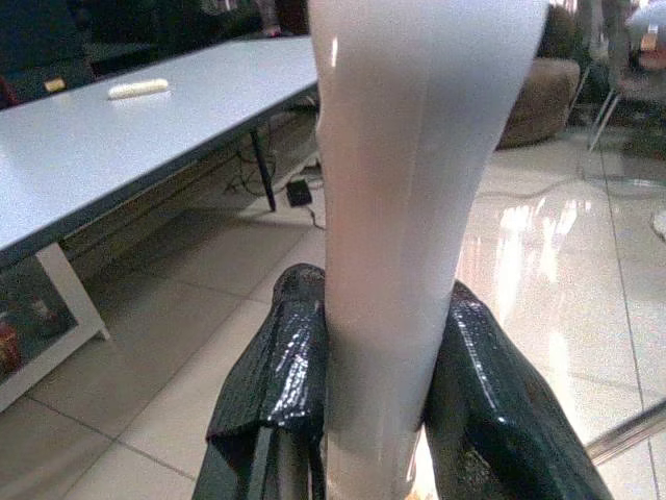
Q: which one closer to camera, the point at [75, 286] or the point at [83, 102]? Tell me briefly.
A: That would be the point at [83, 102].
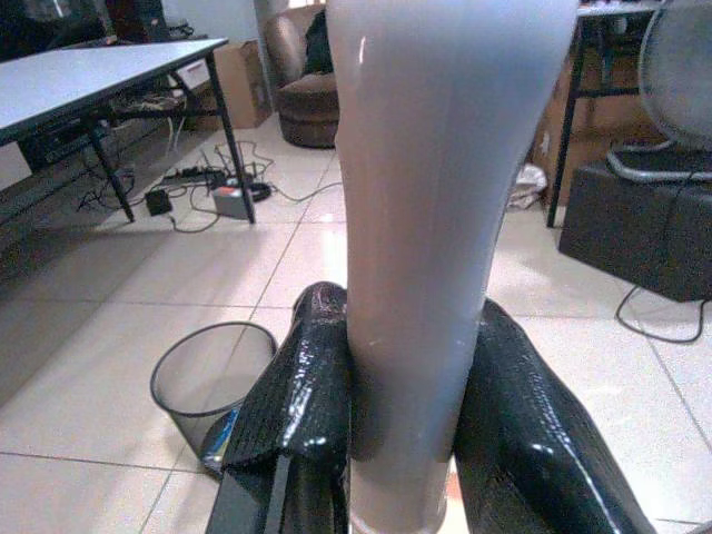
Q: which one closer to camera, the point at [362, 515] or the point at [77, 456]? Tell me briefly.
A: That would be the point at [362, 515].
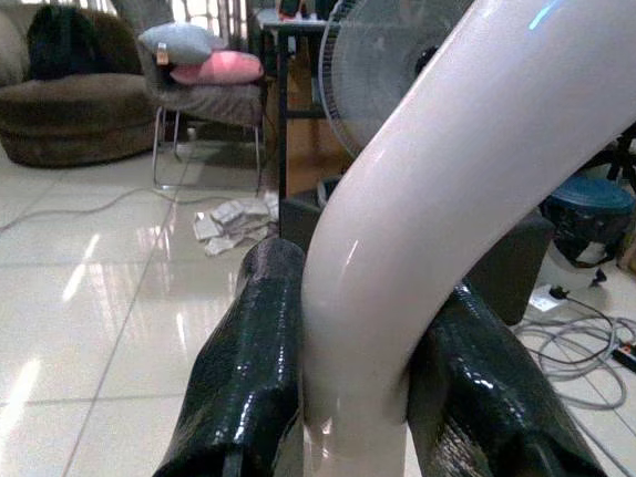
Q: which one closer to camera, the point at [391, 397] or the point at [359, 125]? Tell me briefly.
A: That would be the point at [391, 397].
